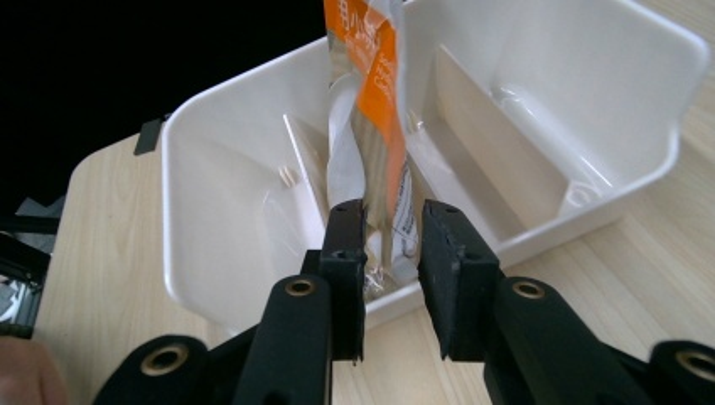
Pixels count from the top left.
Query: Give the pixel coordinates of the white bin.
Result: (591, 102)
Query: How far into the scene is the point at (555, 275), counting from the camera? Roughly is fine.
Result: 8 in
Query: Depth of the point at (582, 152) from the viewer? Roughly is fine.
Result: 9 in
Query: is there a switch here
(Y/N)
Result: N
